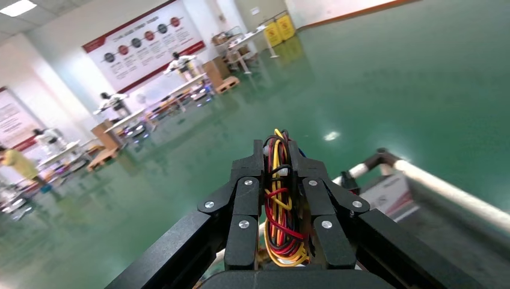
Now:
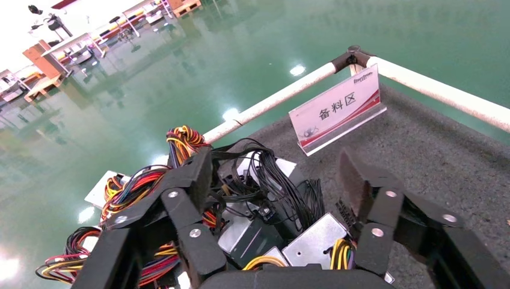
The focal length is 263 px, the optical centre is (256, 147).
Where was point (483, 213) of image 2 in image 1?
out of view
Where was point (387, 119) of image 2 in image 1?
[420, 218]
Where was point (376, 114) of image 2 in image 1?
[410, 212]
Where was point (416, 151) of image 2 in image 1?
[451, 254]
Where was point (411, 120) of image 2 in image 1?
[443, 220]
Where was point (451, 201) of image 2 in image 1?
out of view
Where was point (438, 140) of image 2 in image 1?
[471, 244]
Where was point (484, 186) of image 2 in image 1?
out of view
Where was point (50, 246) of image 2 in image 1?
out of view
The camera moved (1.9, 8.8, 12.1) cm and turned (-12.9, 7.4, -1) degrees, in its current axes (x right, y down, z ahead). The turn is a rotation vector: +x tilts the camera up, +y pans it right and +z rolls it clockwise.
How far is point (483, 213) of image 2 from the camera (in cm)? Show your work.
In image 1: out of view, so can't triangulate
Estimated depth ≈ 38.0 cm
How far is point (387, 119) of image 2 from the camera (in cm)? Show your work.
In image 1: (420, 218)
Lens distortion: small
Corrected for the turn = (420, 218) rotated by (12.9, -7.4, 1) degrees = (371, 157)
Disparity in y = 157 − 119 = 38 px
Pixels from centre = 157 − 147 = 10 px
Depth = (focal length × move down − pixels from centre × move ahead) ÷ disparity = (263 × 8.8 − 10 × 12.1) ÷ 38 = (2314.4 − 121) ÷ 38 = 2193.4 ÷ 38 = 57.7 cm
